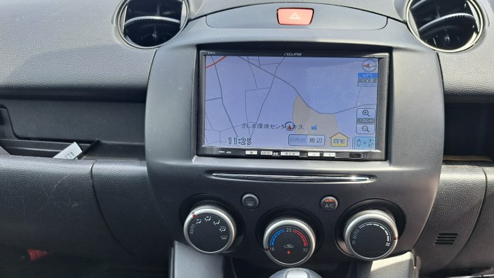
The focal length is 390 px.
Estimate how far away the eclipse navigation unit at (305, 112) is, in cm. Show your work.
Edge pixels: (198, 103), (386, 107)
Physical size ≈ 17.3 cm
Apparent size = √((386 − 198)² + (107 − 103)²) = 188 px
Distance = focal length × physical size / apparent size = 390 × 17.3 / 188 = 35.9 cm
